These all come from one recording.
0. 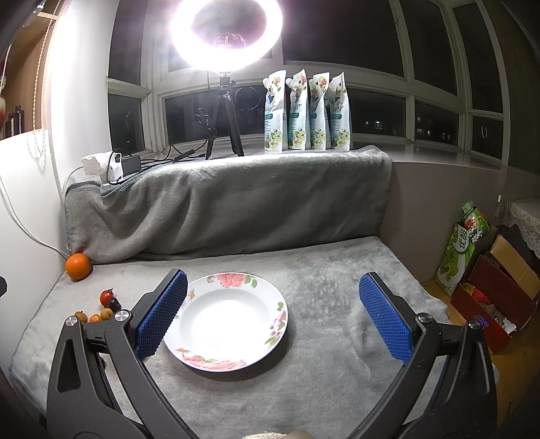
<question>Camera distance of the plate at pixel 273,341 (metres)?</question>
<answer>0.215 m</answer>
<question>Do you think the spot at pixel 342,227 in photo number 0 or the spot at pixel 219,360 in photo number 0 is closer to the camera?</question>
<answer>The spot at pixel 219,360 in photo number 0</answer>
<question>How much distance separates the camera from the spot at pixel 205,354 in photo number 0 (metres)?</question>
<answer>0.209 m</answer>
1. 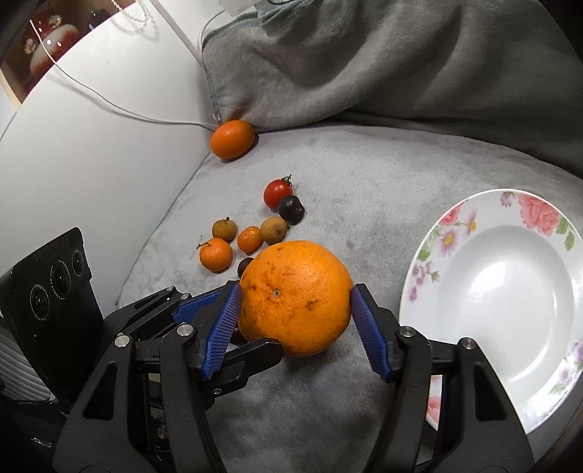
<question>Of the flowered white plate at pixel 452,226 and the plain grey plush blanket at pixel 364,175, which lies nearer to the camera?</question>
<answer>The flowered white plate</answer>
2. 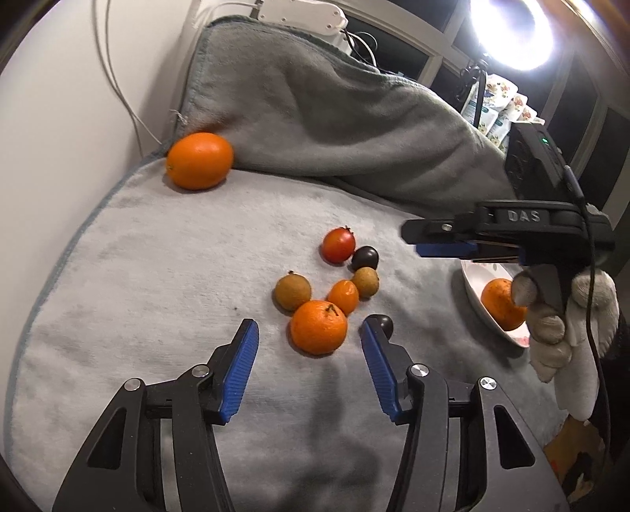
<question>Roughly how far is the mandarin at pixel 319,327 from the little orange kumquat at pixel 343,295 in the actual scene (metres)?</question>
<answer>0.049 m</answer>
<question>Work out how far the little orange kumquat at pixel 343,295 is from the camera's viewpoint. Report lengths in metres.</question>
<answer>0.184 m</answer>
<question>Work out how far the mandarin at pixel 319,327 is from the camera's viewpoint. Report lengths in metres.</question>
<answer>0.141 m</answer>
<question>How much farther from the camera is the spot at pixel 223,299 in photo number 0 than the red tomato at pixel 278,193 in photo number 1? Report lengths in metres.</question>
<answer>0.076 m</answer>
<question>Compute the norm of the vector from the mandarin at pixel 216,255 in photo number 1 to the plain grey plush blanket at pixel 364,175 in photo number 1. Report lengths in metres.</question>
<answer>0.176 m</answer>
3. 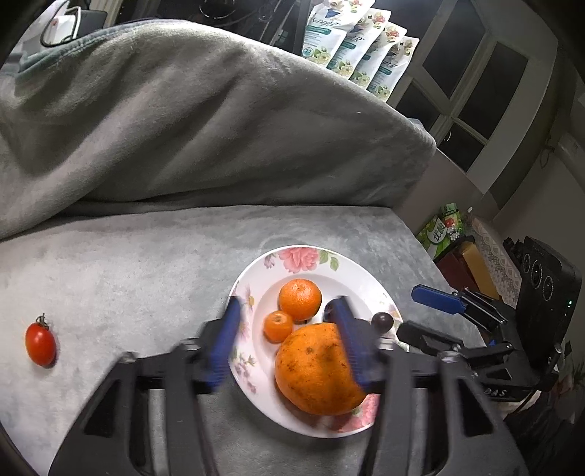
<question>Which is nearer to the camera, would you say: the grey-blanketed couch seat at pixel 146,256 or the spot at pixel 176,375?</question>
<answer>The spot at pixel 176,375</answer>
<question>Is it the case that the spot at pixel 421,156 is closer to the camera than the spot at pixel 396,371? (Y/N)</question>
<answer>N</answer>
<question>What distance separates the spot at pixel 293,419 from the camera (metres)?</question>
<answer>0.116 m</answer>
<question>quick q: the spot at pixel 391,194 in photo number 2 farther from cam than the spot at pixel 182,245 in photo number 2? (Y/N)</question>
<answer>Y</answer>
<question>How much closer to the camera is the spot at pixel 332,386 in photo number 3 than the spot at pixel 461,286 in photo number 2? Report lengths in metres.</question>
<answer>0.173 m</answer>
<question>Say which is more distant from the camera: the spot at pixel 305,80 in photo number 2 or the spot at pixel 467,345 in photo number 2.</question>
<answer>The spot at pixel 305,80 in photo number 2</answer>
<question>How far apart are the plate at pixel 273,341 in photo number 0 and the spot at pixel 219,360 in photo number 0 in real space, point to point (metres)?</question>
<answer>0.071 m</answer>
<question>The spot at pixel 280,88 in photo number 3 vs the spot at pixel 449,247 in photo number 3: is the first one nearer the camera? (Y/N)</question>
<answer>Y</answer>
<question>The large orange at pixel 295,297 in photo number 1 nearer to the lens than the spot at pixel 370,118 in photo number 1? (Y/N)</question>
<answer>Y</answer>
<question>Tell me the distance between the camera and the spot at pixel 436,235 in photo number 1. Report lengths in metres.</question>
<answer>0.130 m</answer>
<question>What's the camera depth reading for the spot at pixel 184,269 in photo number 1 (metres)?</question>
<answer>0.264 m</answer>
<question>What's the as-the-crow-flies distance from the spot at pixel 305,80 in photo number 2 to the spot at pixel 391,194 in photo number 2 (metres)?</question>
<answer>0.222 m</answer>
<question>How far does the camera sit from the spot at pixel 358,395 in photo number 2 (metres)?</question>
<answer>0.140 m</answer>
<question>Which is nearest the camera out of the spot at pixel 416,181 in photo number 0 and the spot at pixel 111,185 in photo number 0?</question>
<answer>The spot at pixel 111,185 in photo number 0</answer>
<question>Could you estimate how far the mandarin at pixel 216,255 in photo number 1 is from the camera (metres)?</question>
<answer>0.223 m</answer>
